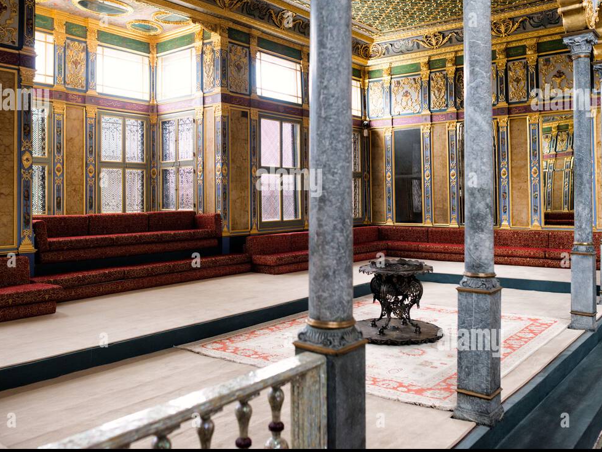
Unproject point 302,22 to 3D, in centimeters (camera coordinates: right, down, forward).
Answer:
(4, -457, 1131)

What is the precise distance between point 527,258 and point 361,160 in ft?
16.0

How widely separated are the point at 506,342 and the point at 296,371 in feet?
13.8

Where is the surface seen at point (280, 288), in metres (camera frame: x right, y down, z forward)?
(-0.34, 1.00, 8.20)

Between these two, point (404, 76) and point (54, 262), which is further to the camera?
point (404, 76)

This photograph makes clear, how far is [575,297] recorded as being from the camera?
6.25 m

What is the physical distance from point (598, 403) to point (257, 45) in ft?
28.3

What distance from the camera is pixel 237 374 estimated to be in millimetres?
4684

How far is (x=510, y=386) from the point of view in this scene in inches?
168

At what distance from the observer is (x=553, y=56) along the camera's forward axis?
11079mm

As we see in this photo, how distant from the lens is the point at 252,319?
257 inches

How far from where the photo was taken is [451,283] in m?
9.85

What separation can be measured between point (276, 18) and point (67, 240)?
20.7 feet

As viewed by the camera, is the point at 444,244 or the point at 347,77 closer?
the point at 347,77

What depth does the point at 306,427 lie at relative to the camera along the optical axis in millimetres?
2322

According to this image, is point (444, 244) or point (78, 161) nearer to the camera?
point (78, 161)

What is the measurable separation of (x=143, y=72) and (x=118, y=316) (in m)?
6.89

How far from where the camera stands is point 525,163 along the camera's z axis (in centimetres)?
1143

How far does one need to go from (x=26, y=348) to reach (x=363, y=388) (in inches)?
147

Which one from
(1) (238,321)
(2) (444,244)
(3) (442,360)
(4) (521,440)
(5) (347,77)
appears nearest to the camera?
(5) (347,77)

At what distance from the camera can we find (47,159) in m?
9.48

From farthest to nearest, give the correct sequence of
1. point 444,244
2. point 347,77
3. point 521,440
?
point 444,244 → point 521,440 → point 347,77

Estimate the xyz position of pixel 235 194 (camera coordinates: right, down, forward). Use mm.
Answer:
(-1287, -614, 9980)
